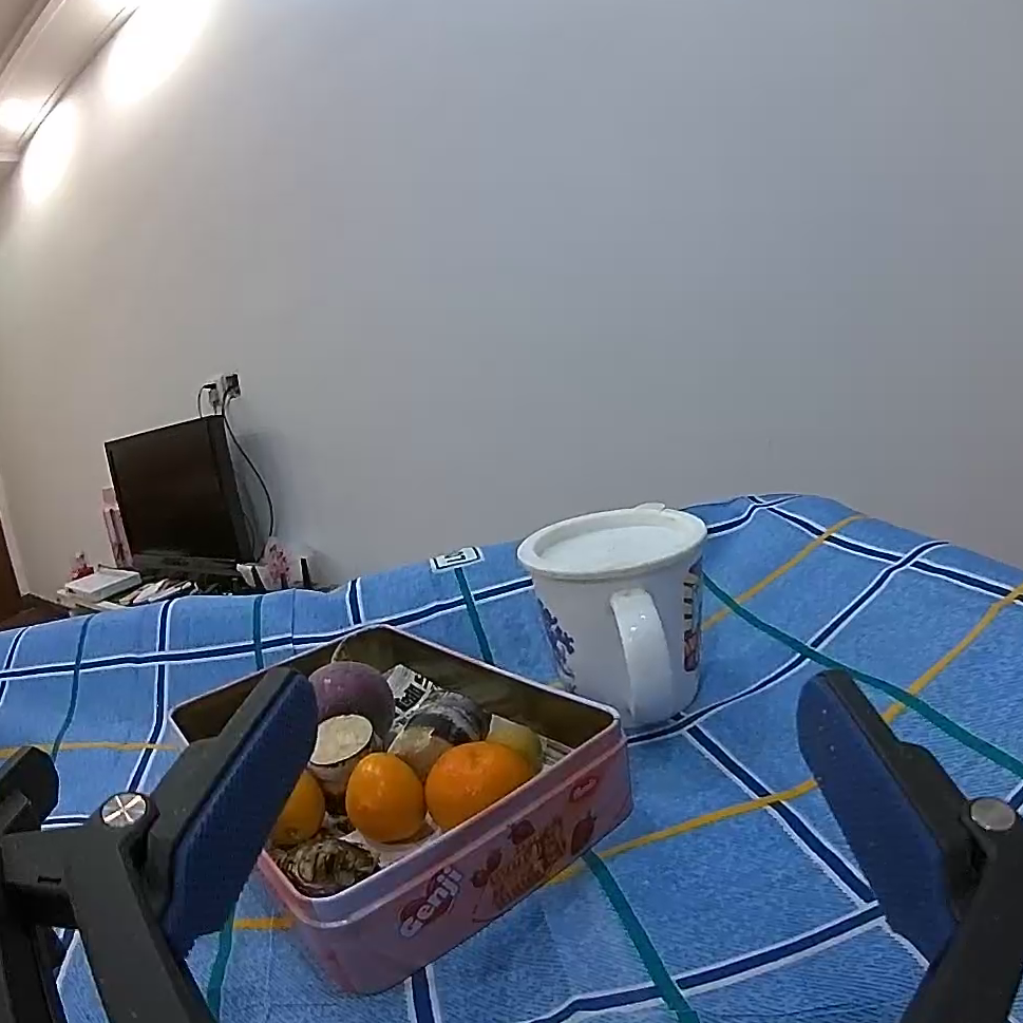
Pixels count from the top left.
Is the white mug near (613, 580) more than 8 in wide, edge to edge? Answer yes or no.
No
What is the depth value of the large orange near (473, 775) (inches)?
Around 9.7 in
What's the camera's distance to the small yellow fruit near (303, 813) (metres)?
Around 0.246 m
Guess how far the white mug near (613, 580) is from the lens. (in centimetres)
Around 29.8 cm
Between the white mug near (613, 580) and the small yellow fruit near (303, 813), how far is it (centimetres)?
Around 17.9 cm
